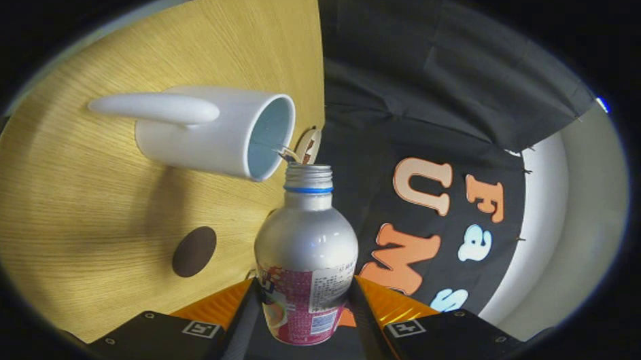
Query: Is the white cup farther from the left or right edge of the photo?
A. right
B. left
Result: A. right
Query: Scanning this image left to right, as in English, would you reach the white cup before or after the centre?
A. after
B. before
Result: B. before
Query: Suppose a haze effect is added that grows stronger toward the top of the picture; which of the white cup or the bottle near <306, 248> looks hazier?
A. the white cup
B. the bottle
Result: A. the white cup
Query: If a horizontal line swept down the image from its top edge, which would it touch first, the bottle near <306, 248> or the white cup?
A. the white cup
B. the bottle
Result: A. the white cup
